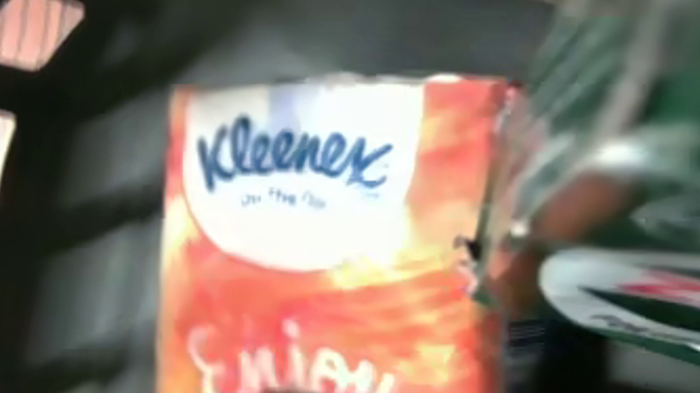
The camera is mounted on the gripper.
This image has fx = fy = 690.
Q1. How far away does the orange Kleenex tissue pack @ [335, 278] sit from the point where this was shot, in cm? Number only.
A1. 8

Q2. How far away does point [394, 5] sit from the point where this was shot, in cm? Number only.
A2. 12

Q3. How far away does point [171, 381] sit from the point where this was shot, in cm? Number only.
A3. 9

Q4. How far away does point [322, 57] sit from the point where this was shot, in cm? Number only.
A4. 13

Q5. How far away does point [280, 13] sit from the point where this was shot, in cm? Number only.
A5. 13

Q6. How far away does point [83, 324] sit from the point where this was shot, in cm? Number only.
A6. 15

